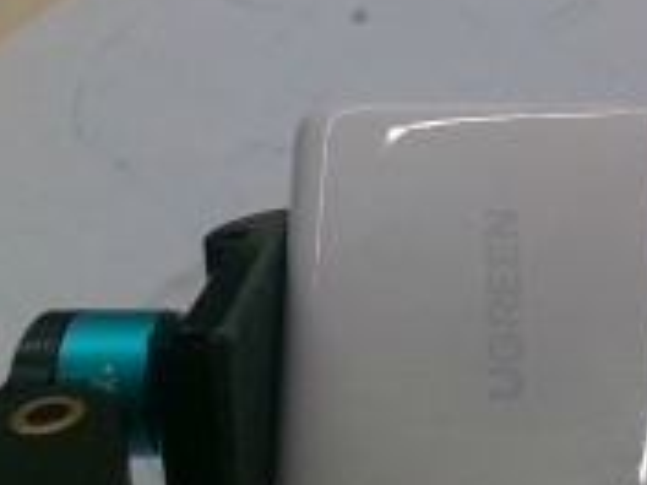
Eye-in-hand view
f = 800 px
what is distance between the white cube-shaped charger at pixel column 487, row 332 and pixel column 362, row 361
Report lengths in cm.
1.5 cm
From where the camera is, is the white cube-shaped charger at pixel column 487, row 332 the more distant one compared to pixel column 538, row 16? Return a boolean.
false
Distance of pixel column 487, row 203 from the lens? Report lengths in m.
0.095 m
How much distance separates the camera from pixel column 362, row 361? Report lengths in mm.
91 mm
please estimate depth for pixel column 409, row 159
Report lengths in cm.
10.0 cm
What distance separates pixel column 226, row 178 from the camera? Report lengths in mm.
249 mm
